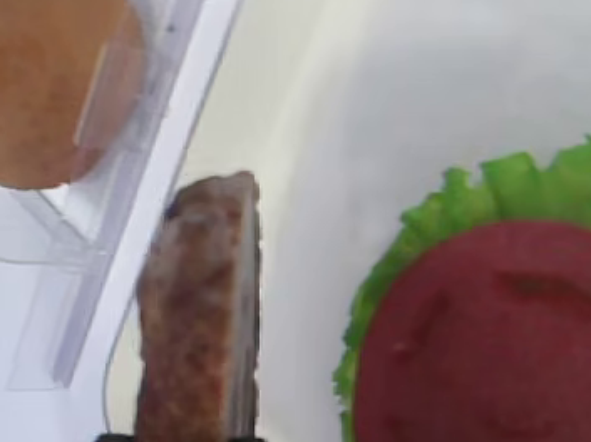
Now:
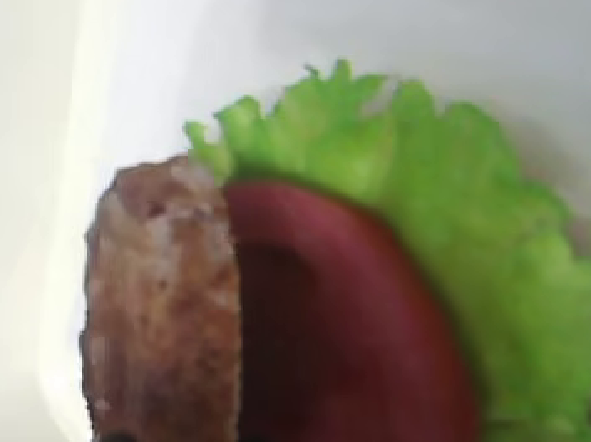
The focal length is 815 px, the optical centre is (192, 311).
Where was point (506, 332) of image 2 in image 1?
out of view
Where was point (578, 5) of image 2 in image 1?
out of view
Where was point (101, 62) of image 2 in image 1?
[314, 111]
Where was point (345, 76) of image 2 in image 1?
out of view
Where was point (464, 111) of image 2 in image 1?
out of view
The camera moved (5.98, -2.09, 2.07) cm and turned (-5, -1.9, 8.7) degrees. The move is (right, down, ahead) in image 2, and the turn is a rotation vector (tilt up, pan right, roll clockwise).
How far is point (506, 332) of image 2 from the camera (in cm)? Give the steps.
In image 1: out of view, so can't triangulate
Estimated depth ≈ 11.8 cm
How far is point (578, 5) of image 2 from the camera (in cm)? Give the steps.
In image 1: out of view, so can't triangulate
Estimated depth ≈ 12.0 cm
